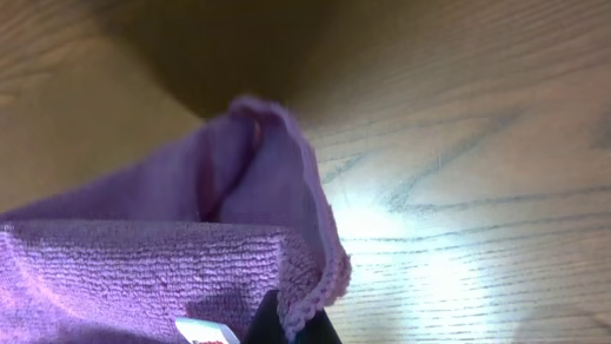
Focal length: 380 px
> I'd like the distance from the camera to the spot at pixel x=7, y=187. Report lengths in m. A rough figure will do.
About 0.47 m.
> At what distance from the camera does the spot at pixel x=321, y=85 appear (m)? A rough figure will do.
Somewhere near 0.30 m.
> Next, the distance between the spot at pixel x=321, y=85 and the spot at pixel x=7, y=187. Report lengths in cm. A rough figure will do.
The distance is about 45 cm.
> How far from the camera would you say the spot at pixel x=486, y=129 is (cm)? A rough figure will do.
27 cm, roughly.
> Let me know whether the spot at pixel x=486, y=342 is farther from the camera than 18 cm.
Yes.
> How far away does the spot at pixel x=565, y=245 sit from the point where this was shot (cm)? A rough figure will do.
27 cm from the camera.
